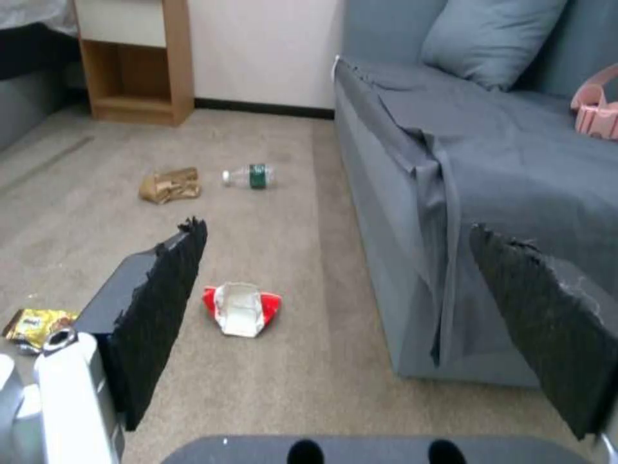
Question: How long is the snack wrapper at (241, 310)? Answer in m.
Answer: 0.138 meters.

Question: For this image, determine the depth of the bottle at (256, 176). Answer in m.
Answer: 1.075 meters.

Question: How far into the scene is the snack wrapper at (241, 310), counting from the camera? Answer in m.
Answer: 0.614 meters.

